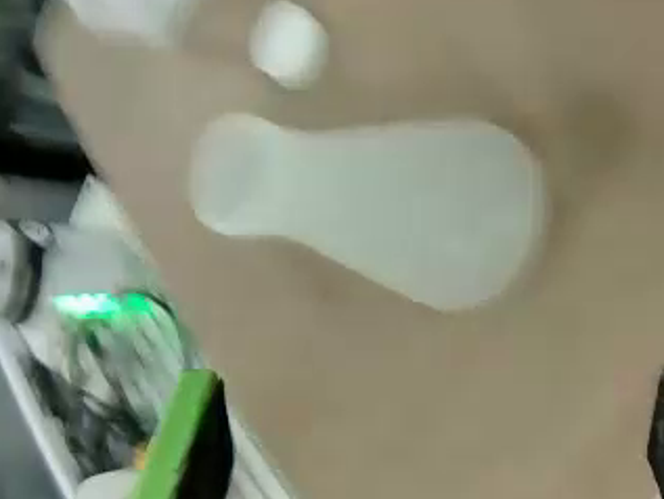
How far off is pixel 160,242 from whoever took this picture? Tell me briefly.
Estimated at 632 mm.
what is distance of pixel 526,336 to the camera
Tell me briefly.
Somewhere near 382 mm.
depth from camera for pixel 604,11
Tell me briefly.
It's 361 mm away.
How much distance separates the camera from pixel 388,202? Tell me briefly.
Its depth is about 320 mm.
Guess how far pixel 264,424 is from the lens. Tell me briefly.
Depth: 521 mm.
Estimate how far from the lens pixel 551,472 is. Tell me briefly.
It's roughly 366 mm from the lens.
How far is pixel 160,242 from pixel 551,472? Tell me briefly.
Approximately 388 mm.
What's the depth to pixel 658,187? Tell me briefly.
The depth is 336 mm.
